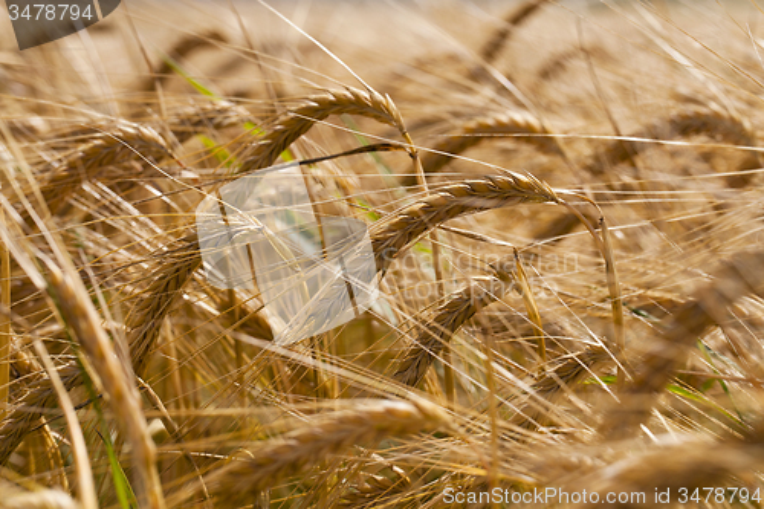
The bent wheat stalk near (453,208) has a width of 11 mm.
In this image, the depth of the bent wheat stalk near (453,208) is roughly 189 mm.
